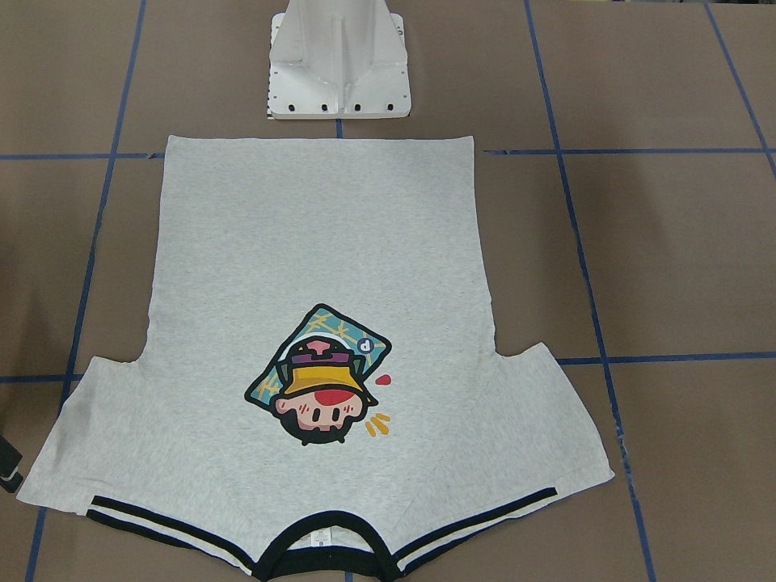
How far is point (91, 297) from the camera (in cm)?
86.1
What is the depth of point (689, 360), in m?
0.863
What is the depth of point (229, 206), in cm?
94.0
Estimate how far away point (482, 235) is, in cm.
93.6
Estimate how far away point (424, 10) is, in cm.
115.8
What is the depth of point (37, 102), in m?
1.016
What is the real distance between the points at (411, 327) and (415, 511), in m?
0.263
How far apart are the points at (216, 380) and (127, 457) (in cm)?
15.3
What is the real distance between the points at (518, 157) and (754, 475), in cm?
62.1
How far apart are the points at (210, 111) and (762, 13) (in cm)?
117.7
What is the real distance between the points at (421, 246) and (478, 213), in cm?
12.0
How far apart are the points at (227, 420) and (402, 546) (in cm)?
29.5
